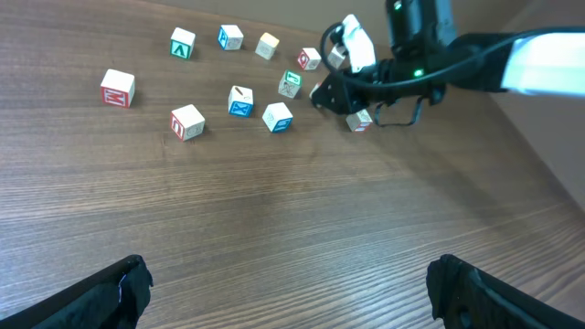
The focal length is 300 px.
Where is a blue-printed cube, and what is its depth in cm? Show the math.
Pixel: (240, 103)
Edge pixels: (240, 87), (240, 115)
Apparent span = 115 - 87 = 28 px
True span ≈ 4.1 cm
Depth = focal length × true span / apparent span = 300 × 4.1 / 28 = 43.9 cm
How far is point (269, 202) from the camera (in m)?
0.386
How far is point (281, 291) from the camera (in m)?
0.331
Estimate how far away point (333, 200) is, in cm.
43.0
